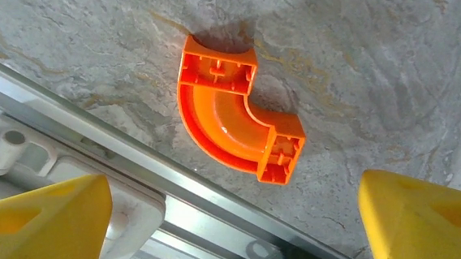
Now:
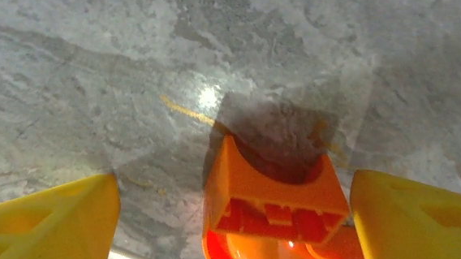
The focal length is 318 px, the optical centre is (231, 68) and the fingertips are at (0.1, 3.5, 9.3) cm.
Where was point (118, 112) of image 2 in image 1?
[124, 22]
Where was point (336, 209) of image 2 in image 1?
[250, 63]
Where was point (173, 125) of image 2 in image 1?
[156, 29]
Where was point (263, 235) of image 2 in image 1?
[210, 86]
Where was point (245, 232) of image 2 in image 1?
[199, 84]
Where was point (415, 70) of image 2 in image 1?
out of view
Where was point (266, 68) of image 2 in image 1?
out of view
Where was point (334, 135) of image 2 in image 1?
[254, 32]
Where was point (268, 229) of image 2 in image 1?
[212, 82]
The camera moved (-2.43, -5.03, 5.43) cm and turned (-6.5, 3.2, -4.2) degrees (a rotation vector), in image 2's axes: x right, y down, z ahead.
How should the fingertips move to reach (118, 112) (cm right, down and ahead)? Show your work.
In image 1: (124, 22)
Lens distortion: small
Without the rotation = (124, 22) rotated by (6.5, -3.2, 4.2) degrees = (106, -26)
Parallax in y = -26 - 112 = -138 px
Pixels from centre = -26 - 68 = -94 px
Depth = (focal length * move down - pixels from centre * move ahead) / parallax = (318 * (-5.03) - (-94) * 5.43) / (-138) = (-1599.54 - (-510.42)) / (-138) = -1089.12 / (-138) = 7.9 cm
Right of the camera = (x - centre x) * depth / focal length = (118 - 231) * 7.9 / 318 = -2.8 cm
Down from the camera = (y - centre y) * depth / focal length = (112 - 68) * 7.9 / 318 = 1.1 cm
From the fingertips = (right, down, depth) - fingertips = (-2.8, 1.1, 7.9) - (0.1, 3.5, 9.3) = (-2.9, -2.4, -1.4) cm
Would the fingertips close on that exact spot? no
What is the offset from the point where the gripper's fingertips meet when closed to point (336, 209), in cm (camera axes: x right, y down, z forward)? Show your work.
In image 1: (250, 63)
Lens distortion: small
Without the rotation = (250, 63) rotated by (6.5, -3.2, 4.2) degrees = (234, 28)
Parallax in y = 28 - 209 = -181 px
Pixels from centre = 28 - 68 = -40 px
Depth = (focal length * move down - pixels from centre * move ahead) / parallax = (318 * (-5.03) - (-40) * 5.43) / (-181) = (-1599.54 - (-217.2)) / (-181) = -1382.34 / (-181) = 7.6 cm
Right of the camera = (x - centre x) * depth / focal length = (336 - 231) * 7.6 / 318 = 2.5 cm
Down from the camera = (y - centre y) * depth / focal length = (209 - 68) * 7.6 / 318 = 3.4 cm
From the fingertips = (right, down, depth) - fingertips = (2.5, 3.4, 7.6) - (0.1, 3.5, 9.3) = (2.4, -0.1, -1.7) cm
Would the fingertips close on that exact spot? maybe
